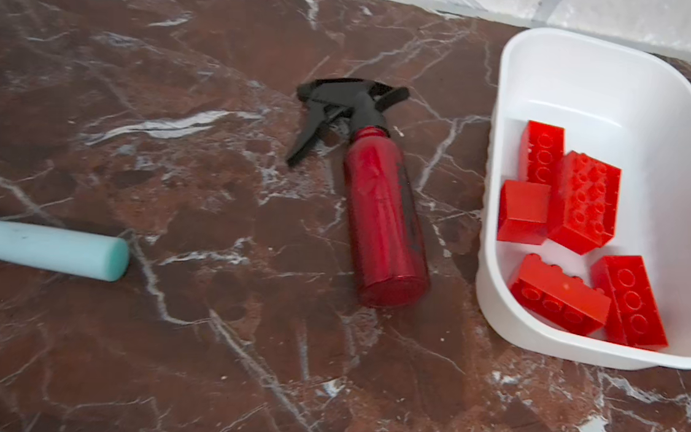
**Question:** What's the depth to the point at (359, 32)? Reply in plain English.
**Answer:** It's about 41.5 centimetres away.

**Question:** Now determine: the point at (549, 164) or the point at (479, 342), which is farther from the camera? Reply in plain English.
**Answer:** The point at (549, 164) is the more distant one.

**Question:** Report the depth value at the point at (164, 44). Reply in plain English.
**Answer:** The depth is 40.2 centimetres.

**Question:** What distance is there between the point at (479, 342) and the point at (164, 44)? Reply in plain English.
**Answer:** 35.0 centimetres

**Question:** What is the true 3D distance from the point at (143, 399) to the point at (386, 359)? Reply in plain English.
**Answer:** Close to 14.4 centimetres.

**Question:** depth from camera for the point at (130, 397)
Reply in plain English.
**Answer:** Maybe 26.0 centimetres.

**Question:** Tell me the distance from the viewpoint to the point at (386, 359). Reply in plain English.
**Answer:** That's 26.4 centimetres.

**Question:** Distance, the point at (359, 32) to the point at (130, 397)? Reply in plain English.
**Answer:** It's about 33.5 centimetres.

